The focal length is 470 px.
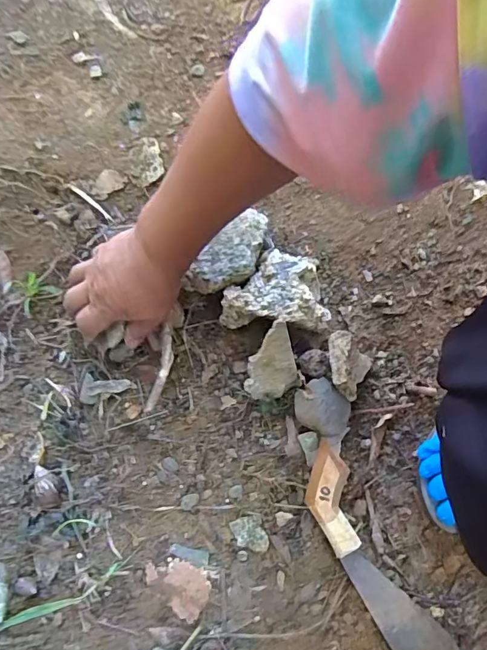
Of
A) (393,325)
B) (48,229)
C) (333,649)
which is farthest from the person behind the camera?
(48,229)

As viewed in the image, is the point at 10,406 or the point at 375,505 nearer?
the point at 375,505

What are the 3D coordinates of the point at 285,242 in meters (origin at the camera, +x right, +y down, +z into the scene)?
(0.056, -0.077, 0.559)

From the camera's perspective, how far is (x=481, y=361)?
7.42 inches

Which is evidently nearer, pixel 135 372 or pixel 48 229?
pixel 135 372

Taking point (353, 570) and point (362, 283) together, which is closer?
point (353, 570)

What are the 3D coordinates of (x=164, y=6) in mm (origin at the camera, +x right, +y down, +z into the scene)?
(-74, -333, 651)

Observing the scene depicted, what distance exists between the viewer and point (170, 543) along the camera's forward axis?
0.466 metres

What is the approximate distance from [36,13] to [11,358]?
1.305 ft

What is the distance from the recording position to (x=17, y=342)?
573 millimetres

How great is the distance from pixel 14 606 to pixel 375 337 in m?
0.472

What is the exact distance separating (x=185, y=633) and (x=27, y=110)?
592 mm

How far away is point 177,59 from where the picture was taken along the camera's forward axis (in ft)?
2.053

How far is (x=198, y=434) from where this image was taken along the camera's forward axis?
507 millimetres

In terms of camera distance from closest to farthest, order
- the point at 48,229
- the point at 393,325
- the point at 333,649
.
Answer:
the point at 333,649, the point at 393,325, the point at 48,229

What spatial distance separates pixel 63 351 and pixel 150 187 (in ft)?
0.673

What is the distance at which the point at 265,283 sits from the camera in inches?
20.20

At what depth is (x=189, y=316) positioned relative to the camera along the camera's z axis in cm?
54.5

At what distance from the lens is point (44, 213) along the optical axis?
1.984ft

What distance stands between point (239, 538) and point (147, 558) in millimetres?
97

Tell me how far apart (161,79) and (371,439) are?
46.5 cm

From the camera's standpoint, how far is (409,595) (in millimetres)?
426

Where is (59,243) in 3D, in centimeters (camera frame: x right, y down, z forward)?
(-19.3, -7.1, 59.2)
